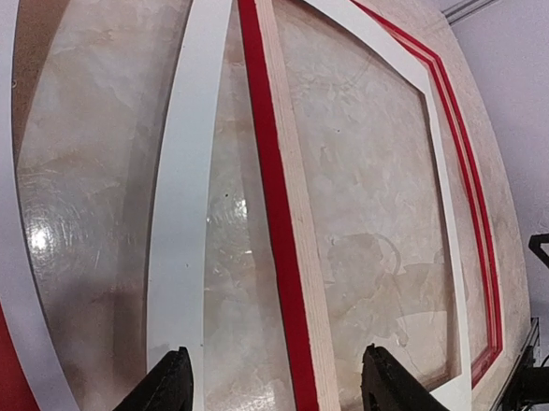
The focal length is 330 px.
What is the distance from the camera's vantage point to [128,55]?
0.509 ft

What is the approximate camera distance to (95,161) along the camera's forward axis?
136 mm

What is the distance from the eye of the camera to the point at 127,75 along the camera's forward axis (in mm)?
153

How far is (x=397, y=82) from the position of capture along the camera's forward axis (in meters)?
0.323

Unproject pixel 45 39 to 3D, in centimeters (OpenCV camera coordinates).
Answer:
(-11.7, -8.5, 12.6)

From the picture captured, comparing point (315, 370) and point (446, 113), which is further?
point (446, 113)

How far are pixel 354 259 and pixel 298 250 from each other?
0.068 metres

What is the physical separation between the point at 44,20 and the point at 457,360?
42.8cm

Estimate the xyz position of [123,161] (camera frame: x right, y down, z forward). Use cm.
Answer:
(-7.1, -2.1, 14.4)

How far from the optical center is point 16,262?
10.2 cm

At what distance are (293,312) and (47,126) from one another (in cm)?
15.4

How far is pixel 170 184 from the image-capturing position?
0.503 ft

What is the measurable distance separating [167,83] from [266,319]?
0.139m

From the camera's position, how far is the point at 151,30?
0.546ft

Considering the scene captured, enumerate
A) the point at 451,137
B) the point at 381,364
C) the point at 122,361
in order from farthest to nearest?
the point at 451,137
the point at 122,361
the point at 381,364

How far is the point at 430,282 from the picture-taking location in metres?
0.274

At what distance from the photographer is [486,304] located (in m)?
0.348

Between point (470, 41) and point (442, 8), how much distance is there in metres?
0.103

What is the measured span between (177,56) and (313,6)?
0.161 meters

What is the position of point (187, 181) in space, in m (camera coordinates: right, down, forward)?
(-0.043, -0.012, 0.158)

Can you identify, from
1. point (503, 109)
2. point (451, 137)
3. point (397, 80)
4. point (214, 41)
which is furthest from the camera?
point (503, 109)

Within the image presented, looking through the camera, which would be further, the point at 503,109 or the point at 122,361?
the point at 503,109

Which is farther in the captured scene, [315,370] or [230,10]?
[230,10]
